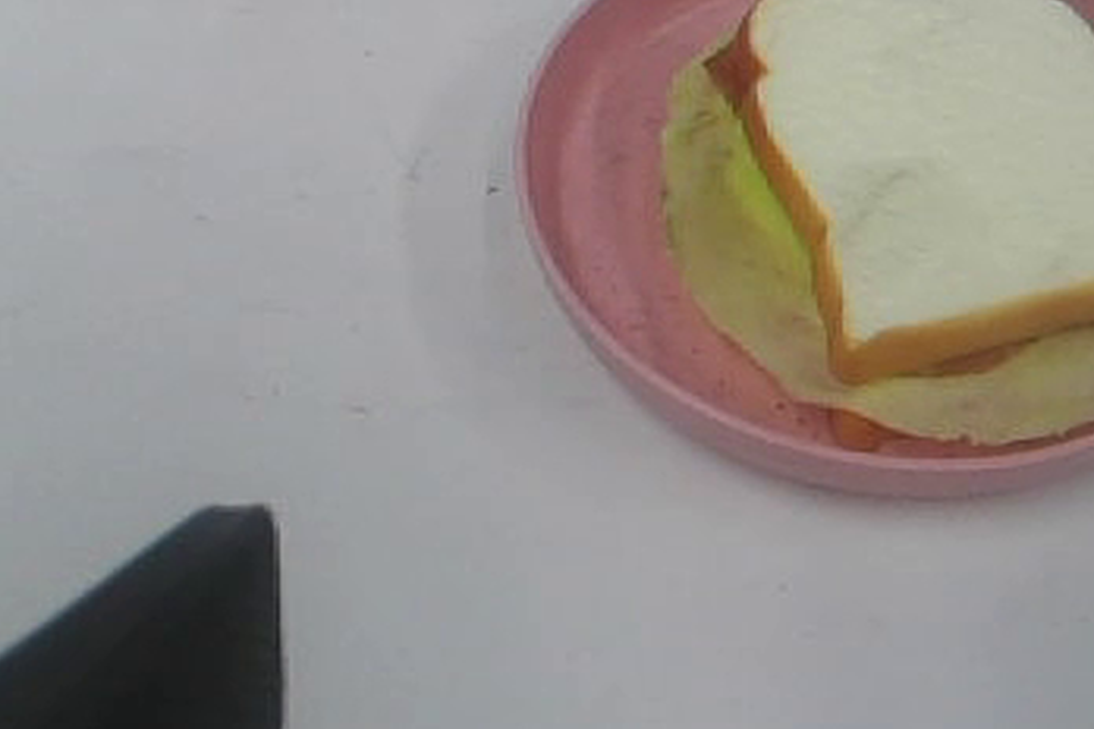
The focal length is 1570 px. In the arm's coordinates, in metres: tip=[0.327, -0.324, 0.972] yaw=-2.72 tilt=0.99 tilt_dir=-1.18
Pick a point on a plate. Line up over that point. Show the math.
Plate: pixel (602, 193)
Spot straight below the gripper: below the picture
Error right in the picture ≈ -0.022 m
Error up in the picture ≈ 0.225 m
Picture right, in the arm's axes = (cos(yaw), sin(yaw)) = (cos(-2.72), sin(-2.72)) = (-0.912, -0.409)
Picture up, in the arm's axes = (-sin(yaw), cos(yaw)) = (0.409, -0.912)
Move = error right × picture right + error up × picture up = -0.022 × (-0.912, -0.409) + 0.225 × (0.409, -0.912) = (0.112, -0.196) m
Goal = tip + move = (0.327, -0.324) + (0.112, -0.196) = (0.439, -0.520) m
Length of the move = √(0.112² + (-0.196)²) = 0.226 m
Lined up already (within 0.02 m)? 0.226 ≥ 0.02, so no
